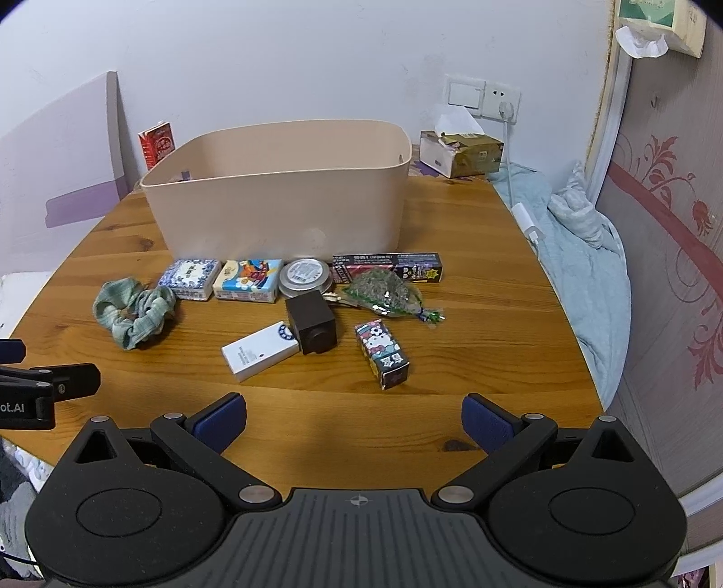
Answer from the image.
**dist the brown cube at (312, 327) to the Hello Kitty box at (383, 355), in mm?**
60 mm

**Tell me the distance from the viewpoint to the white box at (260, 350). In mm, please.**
270 mm

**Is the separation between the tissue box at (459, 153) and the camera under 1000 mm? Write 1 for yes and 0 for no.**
1

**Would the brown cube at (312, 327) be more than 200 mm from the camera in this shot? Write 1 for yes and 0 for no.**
1

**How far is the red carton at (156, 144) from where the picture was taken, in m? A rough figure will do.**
0.48 m

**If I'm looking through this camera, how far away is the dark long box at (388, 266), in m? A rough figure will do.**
0.33 m

